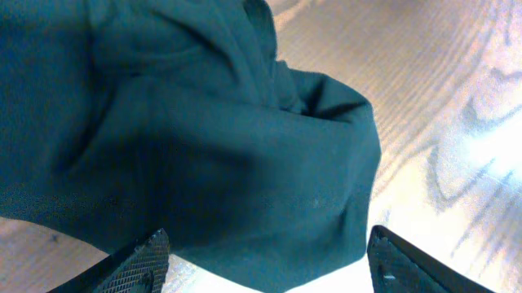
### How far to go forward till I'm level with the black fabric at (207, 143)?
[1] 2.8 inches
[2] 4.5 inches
[1] 2.8 inches

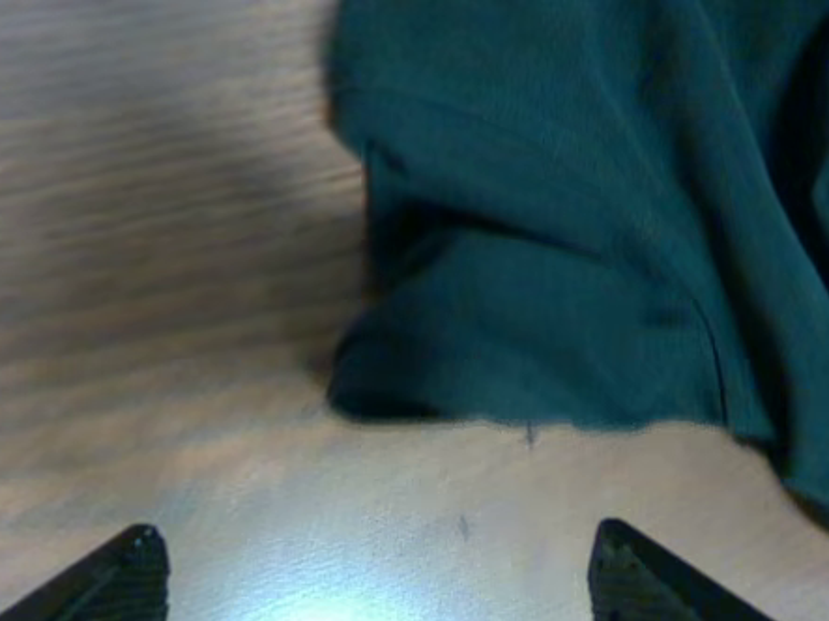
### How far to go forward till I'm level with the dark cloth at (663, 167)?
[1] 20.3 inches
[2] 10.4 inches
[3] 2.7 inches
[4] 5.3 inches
[4] 5.3 inches

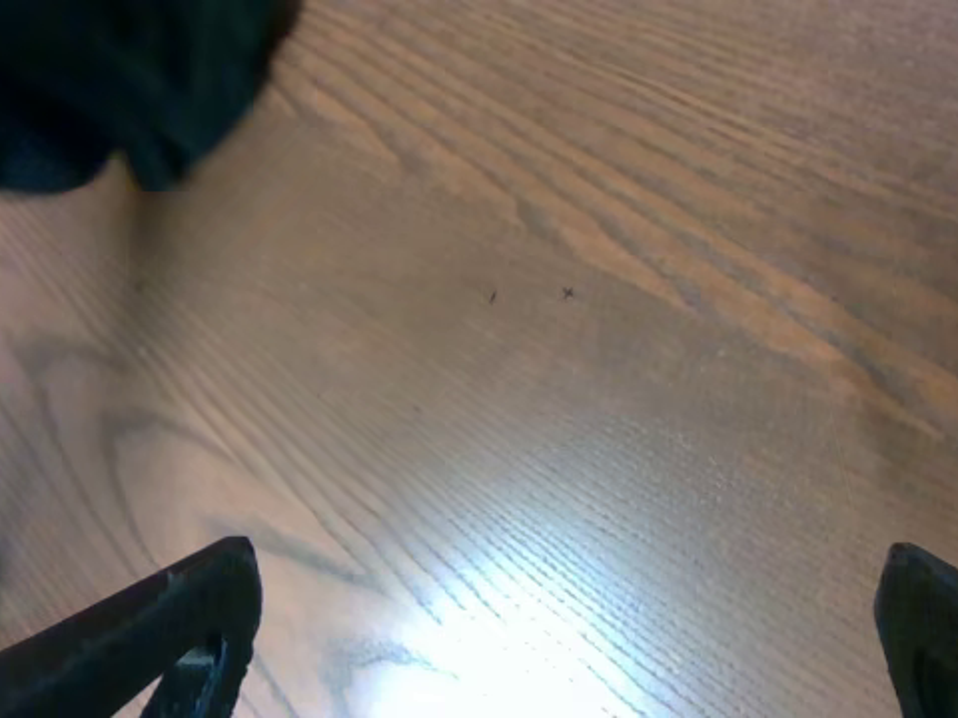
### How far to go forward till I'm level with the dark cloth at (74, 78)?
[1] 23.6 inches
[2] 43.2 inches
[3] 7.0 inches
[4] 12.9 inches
[4] 12.9 inches

